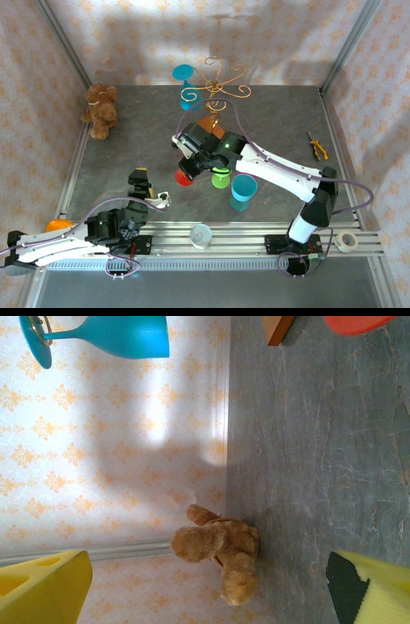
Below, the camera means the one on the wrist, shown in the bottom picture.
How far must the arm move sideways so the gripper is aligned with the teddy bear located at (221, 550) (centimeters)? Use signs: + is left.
-3.2

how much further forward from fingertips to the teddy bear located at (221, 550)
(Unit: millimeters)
306

